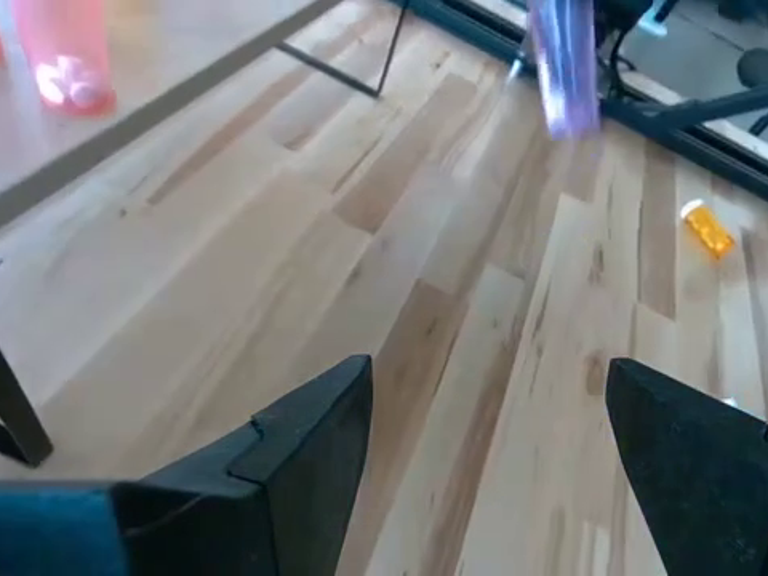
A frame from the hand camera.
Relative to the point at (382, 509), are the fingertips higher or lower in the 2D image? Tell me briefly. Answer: In the 2D image, the fingertips appear higher than the point at (382, 509).
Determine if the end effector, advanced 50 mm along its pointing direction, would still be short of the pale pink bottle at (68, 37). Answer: Yes
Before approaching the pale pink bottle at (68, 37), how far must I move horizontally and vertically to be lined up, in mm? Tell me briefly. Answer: Slide 134 mm left and 76 mm up.
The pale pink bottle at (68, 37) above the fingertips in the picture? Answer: Yes.
